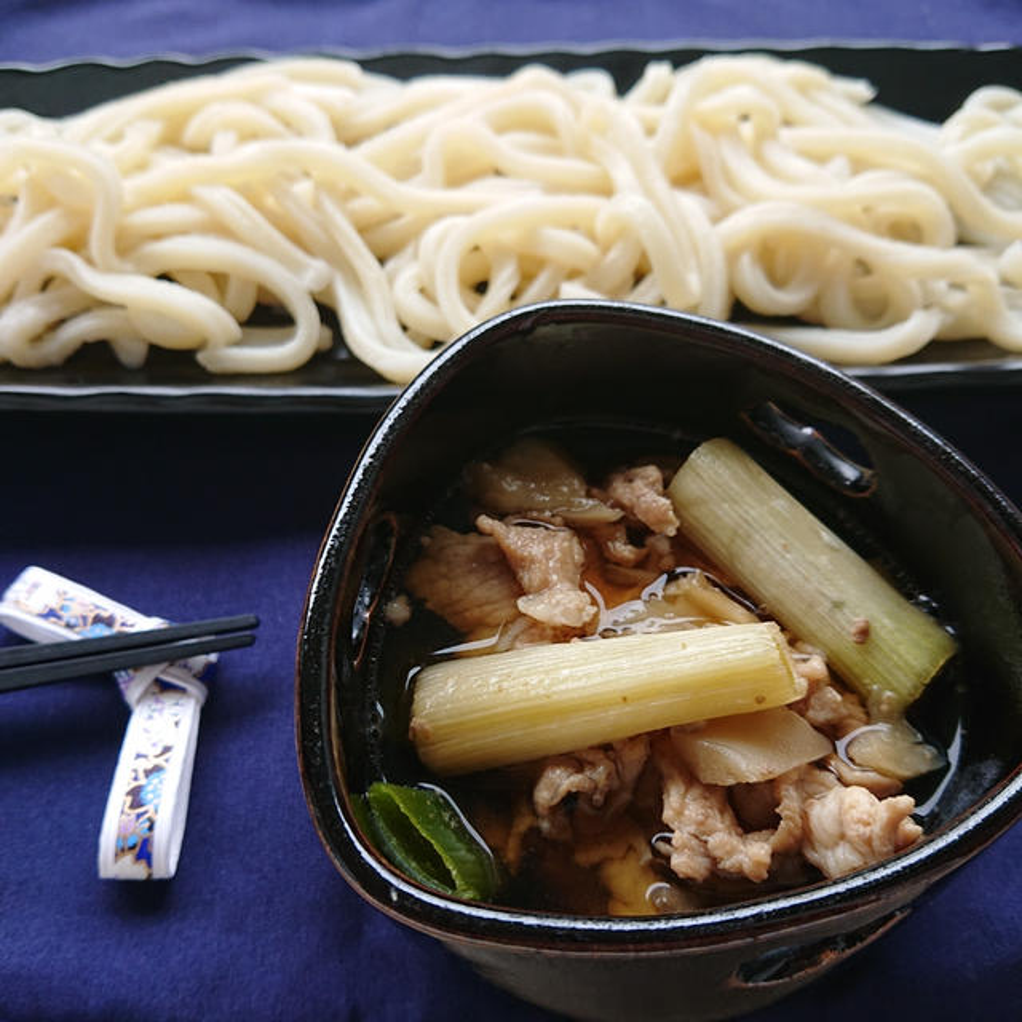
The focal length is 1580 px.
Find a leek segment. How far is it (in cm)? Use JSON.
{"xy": [593, 692], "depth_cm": 21.6}
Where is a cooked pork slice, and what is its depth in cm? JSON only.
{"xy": [706, 827], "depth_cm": 21.2}
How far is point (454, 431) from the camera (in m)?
0.244
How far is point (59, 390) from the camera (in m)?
0.303
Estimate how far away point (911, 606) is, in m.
0.233
